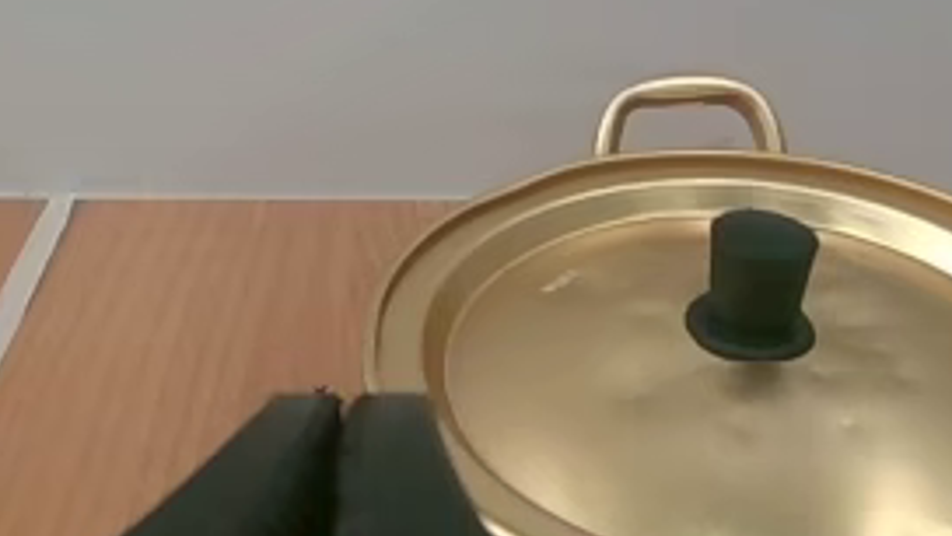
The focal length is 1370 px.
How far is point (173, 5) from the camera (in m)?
0.484
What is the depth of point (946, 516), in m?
0.251
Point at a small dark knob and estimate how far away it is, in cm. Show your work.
Pixel: (747, 320)
Endpoints: (749, 359), (755, 212)
Size in the image = sqrt((755 - 749)^2 + (359 - 212)^2) = 147 px
Real size: about 3.1 cm
Distance = focal length * real size / size in the image = 1370 * 3.1 / 147 = 28.9 cm
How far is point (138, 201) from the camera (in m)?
0.518
